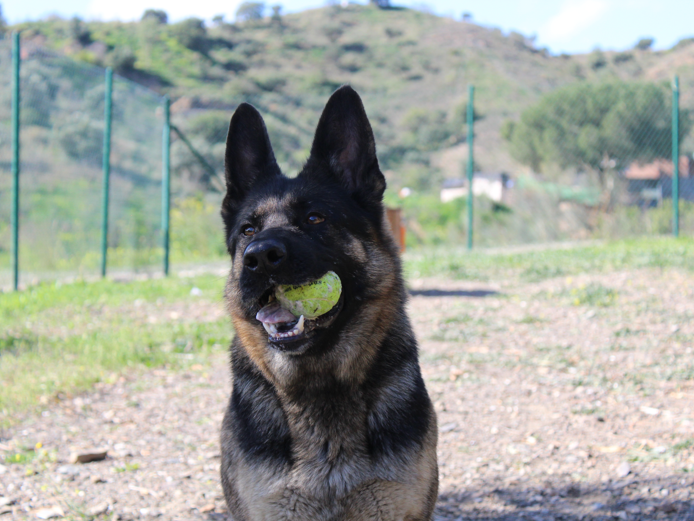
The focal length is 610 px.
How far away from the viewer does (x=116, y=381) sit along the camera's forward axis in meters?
5.25

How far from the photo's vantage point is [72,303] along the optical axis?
7626mm

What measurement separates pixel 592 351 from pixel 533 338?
25.4 inches

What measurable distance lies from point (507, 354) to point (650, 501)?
256cm

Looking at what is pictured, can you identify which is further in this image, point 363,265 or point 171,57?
point 171,57

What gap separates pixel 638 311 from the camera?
6.52 meters

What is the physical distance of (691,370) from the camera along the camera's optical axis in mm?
4864

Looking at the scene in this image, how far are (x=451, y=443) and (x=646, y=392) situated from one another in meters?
1.65

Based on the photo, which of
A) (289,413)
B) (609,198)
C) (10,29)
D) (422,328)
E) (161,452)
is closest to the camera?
(289,413)

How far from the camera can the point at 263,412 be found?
2565 millimetres

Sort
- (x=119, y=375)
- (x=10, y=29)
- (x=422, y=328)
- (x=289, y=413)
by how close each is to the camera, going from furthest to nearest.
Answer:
1. (x=10, y=29)
2. (x=422, y=328)
3. (x=119, y=375)
4. (x=289, y=413)

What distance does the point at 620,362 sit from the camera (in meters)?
5.22

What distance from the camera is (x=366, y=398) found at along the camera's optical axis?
2516 millimetres

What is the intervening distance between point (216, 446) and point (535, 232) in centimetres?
1105

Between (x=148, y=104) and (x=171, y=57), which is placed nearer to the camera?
(x=148, y=104)

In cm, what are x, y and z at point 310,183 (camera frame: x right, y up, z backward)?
(-17, 36, -286)

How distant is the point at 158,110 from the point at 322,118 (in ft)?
31.3

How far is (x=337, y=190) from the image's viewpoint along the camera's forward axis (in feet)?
9.37

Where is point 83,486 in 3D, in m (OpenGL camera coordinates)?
(-1.52, -1.30, -3.50)

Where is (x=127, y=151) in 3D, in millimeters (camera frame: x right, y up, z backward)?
(-3847, 1911, -10623)

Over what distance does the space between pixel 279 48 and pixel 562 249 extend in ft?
150

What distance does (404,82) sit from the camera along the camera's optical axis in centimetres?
4782

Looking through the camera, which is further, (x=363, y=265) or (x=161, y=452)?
(x=161, y=452)
